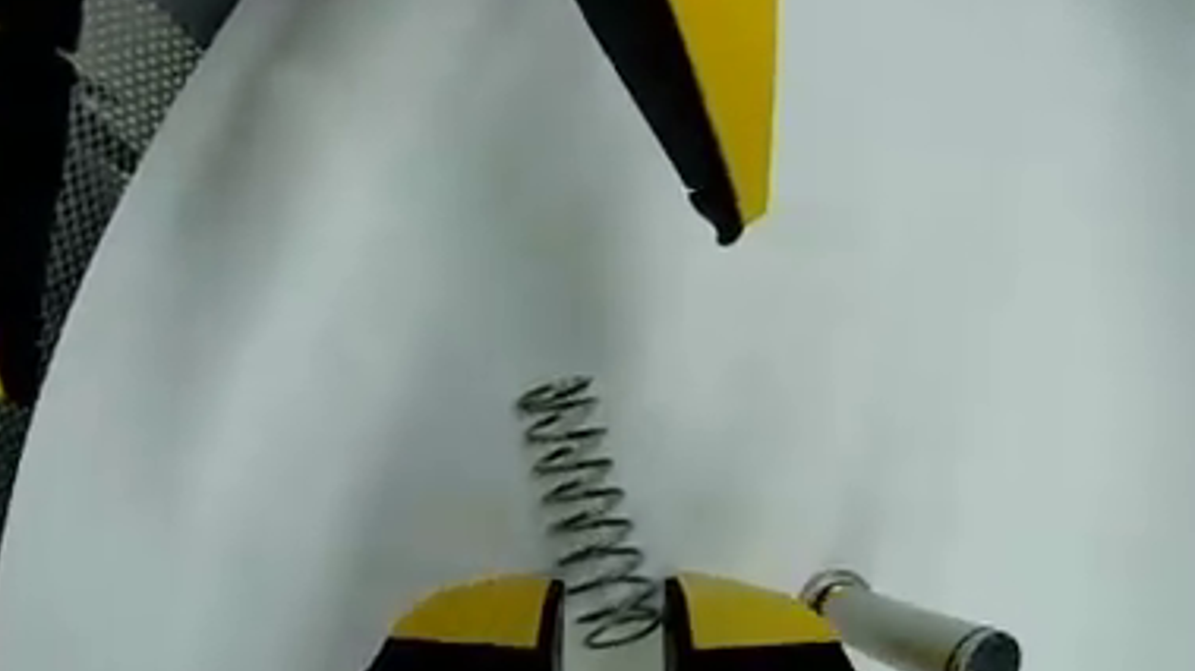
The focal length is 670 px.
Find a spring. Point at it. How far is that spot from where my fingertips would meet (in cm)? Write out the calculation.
Where the fingertips would meet: pixel (609, 599), depth ≈ 12.5 cm
Spring: pixel (616, 603), depth ≈ 12.3 cm
Ahead = object depth - fingertip depth = 12.3 - 12.5 = -0.2 cm
Right of the fingertips ≈ 0.1 cm
Down from the fingertips ≈ 0.0 cm
Straight-line distance = sqrt(ahead^2 + right^2 + down^2) = sqrt((-0.2)^2 + 0.1^2 + 0.0^2) = 0.2 cm
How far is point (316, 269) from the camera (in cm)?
14.0
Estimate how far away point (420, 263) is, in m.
0.141
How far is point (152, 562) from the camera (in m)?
0.119
